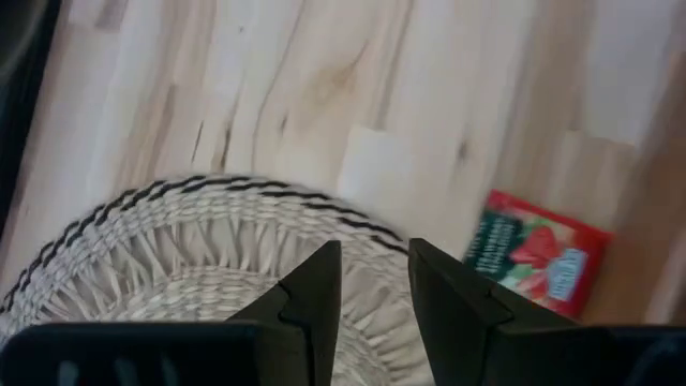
From the wrist camera, does the red tea sachet at pixel [538, 254] show up left or right of the gripper?
(A) right
(B) left
Answer: A
How far back from the lens is the red tea sachet at pixel [538, 254]?
(A) 40.8 centimeters
(B) 20.8 centimeters
Answer: B
